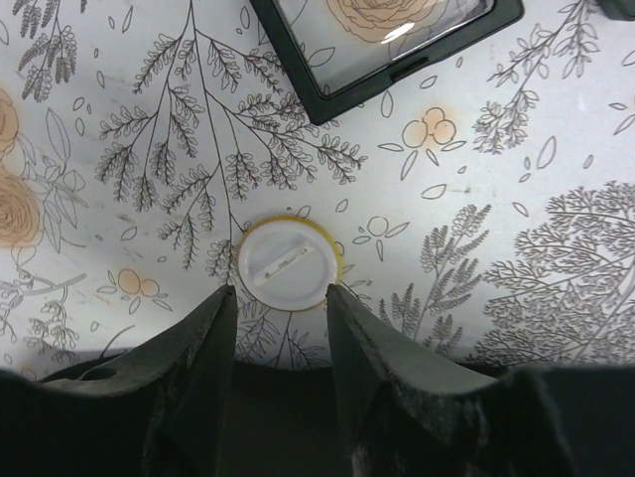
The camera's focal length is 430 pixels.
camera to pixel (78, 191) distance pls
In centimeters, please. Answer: Roughly 17.3 cm.
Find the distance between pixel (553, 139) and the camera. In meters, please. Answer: Roughly 0.151 m.
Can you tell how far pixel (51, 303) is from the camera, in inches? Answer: I'd estimate 7.8 in.
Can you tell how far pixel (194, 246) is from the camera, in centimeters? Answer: Looks like 17.9 cm.
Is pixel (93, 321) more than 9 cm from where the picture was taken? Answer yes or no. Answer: yes
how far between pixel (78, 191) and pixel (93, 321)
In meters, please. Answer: Roughly 0.066 m.
